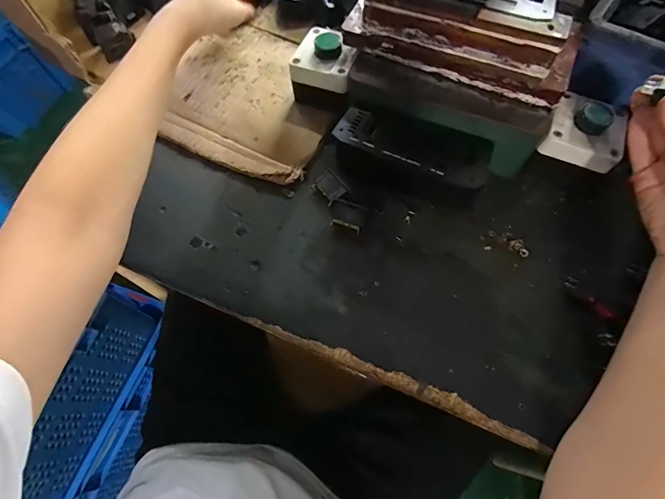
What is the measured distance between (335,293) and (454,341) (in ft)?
0.367

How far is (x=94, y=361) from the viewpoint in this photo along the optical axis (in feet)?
1.999

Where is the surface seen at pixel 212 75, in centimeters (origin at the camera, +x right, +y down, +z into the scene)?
(-14.5, -21.1, 43.9)

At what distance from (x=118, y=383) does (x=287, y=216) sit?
559 mm

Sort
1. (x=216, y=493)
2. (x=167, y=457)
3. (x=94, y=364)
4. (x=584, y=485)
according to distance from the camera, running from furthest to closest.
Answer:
(x=94, y=364), (x=167, y=457), (x=216, y=493), (x=584, y=485)

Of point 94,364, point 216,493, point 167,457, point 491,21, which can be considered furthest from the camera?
point 94,364

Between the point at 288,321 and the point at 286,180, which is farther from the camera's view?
the point at 286,180

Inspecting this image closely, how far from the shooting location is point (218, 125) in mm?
409

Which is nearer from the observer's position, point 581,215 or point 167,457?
point 581,215

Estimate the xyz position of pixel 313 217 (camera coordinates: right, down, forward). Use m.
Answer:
(-0.019, -0.032, 0.363)

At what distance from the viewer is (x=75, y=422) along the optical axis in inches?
23.98

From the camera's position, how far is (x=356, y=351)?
1.022 ft

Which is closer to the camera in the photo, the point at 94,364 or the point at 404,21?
the point at 404,21

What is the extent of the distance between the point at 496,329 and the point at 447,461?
0.785 feet

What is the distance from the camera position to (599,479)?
23.7 cm

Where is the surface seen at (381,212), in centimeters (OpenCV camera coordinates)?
(4.8, -3.6, 35.4)

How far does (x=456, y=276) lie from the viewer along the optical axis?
1.110 ft

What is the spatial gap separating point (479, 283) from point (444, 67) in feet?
0.681

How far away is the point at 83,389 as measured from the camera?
60.7cm

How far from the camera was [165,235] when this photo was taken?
351 millimetres

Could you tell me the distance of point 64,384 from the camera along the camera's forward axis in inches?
22.01

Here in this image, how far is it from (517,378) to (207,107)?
1.377 feet

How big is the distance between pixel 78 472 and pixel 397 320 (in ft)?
2.246
